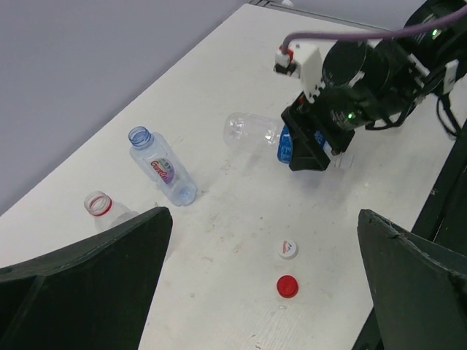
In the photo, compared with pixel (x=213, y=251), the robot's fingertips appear higher.
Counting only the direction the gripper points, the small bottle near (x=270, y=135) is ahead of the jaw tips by 0.35 m.
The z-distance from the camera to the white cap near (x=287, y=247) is 0.50 m.
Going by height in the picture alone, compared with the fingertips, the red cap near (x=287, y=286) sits lower.
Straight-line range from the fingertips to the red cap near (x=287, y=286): 0.36 m.
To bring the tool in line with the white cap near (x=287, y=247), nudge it right.
